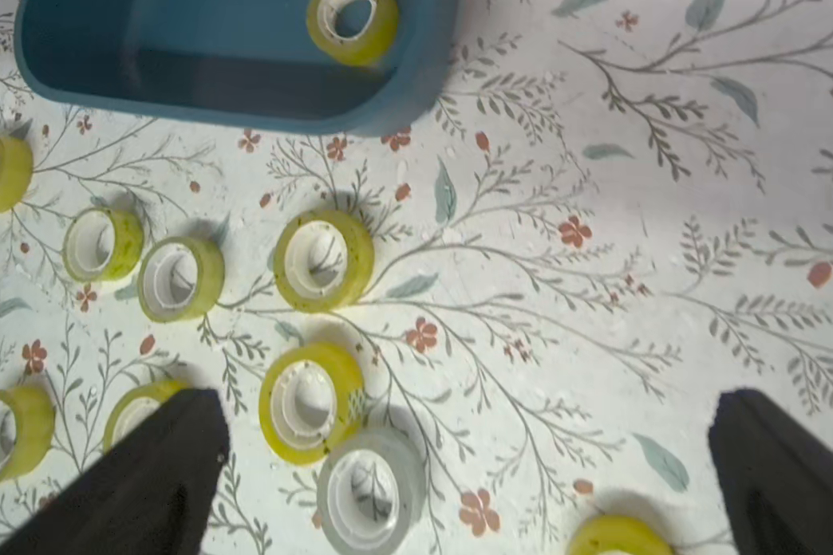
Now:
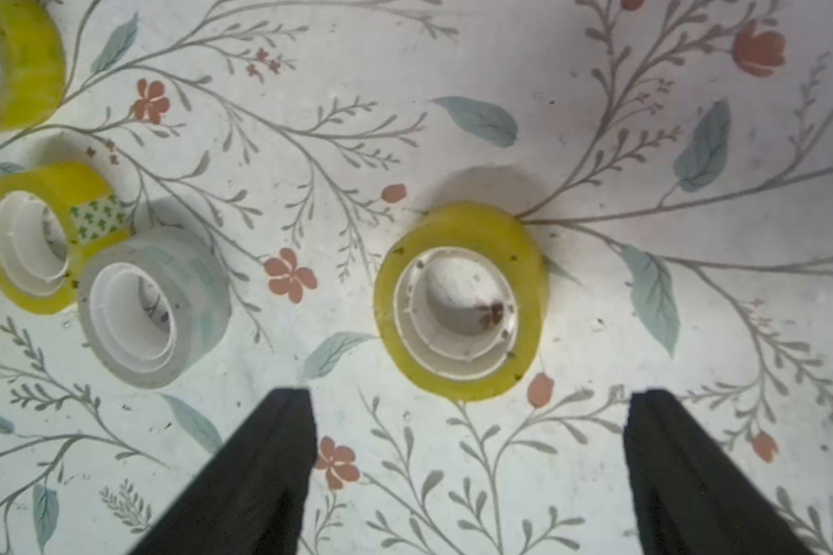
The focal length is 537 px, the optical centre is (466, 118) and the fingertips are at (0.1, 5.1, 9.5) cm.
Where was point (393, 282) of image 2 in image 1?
out of view
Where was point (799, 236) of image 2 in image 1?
out of view
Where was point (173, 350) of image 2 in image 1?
[386, 538]
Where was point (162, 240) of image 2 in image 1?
[395, 442]
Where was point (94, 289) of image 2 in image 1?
[340, 462]
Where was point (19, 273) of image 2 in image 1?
[279, 420]
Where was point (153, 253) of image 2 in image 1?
[394, 452]
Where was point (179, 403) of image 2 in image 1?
out of view
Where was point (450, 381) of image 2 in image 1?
out of view
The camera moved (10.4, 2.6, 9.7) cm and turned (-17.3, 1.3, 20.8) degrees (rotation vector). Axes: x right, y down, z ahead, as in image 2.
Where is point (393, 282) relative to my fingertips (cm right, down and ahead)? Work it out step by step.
In image 1: out of view, so can't triangulate
Depth ≈ 15.0 cm
Right of the camera ≈ -2.0 cm
Down from the camera ≈ 4.3 cm
Offset = (right, down, depth) − fingertips = (-2.0, 4.3, 15.0) − (0.1, 5.1, 9.5) = (-2.1, -0.8, 5.5) cm
Would closing now pinch that exact spot? no
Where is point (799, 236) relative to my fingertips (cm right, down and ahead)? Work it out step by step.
In image 1: out of view, so can't triangulate
Depth ≈ 13.9 cm
Right of the camera ≈ 8.7 cm
Down from the camera ≈ 2.9 cm
Offset = (right, down, depth) − fingertips = (8.7, 2.9, 13.9) − (0.1, 5.1, 9.5) = (8.6, -2.2, 4.4) cm
Would closing now pinch that exact spot? no
